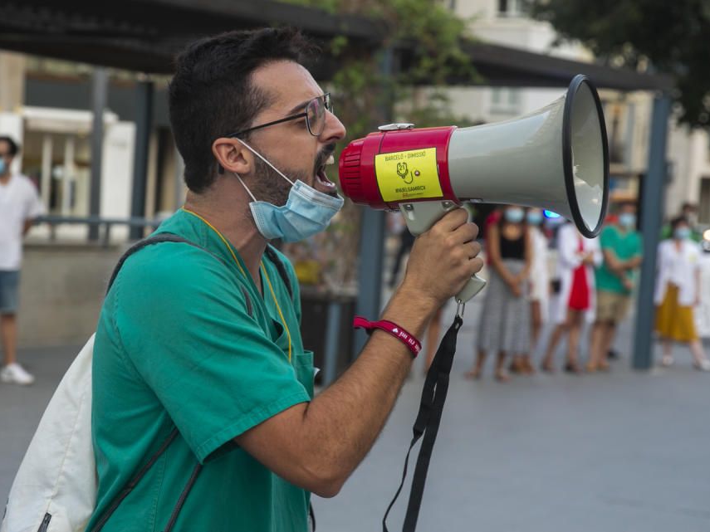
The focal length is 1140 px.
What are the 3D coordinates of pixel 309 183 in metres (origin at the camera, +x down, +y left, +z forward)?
(-0.17, 0.09, 2.27)

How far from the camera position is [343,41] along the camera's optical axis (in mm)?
9368

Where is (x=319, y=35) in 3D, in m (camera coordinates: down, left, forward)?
(-1.97, 0.30, 9.72)

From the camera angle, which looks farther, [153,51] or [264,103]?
[153,51]

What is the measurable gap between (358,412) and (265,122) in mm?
600

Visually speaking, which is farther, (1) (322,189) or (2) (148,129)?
(2) (148,129)

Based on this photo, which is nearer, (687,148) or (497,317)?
(497,317)

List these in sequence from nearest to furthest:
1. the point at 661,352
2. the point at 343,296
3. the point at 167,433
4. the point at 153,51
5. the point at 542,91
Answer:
the point at 167,433 → the point at 343,296 → the point at 153,51 → the point at 661,352 → the point at 542,91

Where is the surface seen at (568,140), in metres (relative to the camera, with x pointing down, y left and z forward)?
(-0.24, -0.40, 2.14)

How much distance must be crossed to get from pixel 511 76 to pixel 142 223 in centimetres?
414

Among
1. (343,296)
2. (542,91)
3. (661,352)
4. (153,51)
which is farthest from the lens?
(542,91)

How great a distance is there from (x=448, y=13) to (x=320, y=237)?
7.36ft

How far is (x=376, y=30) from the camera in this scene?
9.64 m

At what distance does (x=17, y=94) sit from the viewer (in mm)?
30121

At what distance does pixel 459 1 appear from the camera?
4576cm

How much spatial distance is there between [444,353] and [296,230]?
1.28 feet

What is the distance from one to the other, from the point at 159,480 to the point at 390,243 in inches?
1336

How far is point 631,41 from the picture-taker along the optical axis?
22459mm

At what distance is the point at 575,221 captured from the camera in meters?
2.21

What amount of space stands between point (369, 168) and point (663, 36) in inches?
854

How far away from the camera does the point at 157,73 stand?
13.7 metres

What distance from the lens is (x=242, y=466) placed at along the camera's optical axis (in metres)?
2.05

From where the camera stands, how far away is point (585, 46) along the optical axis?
78.9 ft
